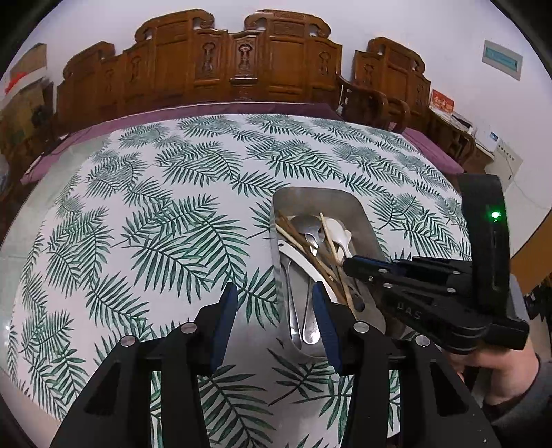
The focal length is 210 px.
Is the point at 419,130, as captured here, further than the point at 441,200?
Yes

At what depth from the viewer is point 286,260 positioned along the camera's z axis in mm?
260

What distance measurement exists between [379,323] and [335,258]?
96 millimetres

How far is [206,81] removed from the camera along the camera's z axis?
96.4cm

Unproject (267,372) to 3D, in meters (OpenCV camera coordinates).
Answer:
(-0.008, 0.136, 0.179)

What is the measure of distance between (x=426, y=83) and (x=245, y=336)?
1.933 m

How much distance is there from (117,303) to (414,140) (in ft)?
4.645

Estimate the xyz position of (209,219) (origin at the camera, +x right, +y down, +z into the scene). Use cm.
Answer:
(-9.6, -2.2, 30.0)

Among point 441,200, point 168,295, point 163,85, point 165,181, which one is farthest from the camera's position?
point 163,85

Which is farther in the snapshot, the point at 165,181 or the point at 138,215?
the point at 165,181

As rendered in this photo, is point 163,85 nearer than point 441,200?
No

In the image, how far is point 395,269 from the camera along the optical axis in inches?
6.57

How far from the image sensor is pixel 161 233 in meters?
0.275

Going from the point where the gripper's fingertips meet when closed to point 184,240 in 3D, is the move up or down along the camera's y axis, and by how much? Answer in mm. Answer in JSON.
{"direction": "up", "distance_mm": 26}

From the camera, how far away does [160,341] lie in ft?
0.239

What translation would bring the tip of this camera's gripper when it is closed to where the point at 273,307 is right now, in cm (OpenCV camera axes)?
(-0.3, 4.6, 9.6)

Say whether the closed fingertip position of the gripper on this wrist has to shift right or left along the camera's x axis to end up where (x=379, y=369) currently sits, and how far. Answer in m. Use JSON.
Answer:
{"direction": "right", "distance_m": 0.036}

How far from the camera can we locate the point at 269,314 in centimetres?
22.0

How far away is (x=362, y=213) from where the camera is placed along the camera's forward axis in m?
0.268

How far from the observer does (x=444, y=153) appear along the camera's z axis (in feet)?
3.171

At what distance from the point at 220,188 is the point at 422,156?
0.689m

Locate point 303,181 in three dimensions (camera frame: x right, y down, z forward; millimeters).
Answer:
(50, -98, 381)

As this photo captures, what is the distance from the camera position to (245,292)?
0.768 feet

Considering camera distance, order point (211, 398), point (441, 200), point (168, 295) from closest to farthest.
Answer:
point (211, 398), point (168, 295), point (441, 200)

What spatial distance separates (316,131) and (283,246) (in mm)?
445

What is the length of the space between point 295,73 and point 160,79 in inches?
32.61

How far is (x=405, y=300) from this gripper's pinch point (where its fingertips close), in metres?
0.086
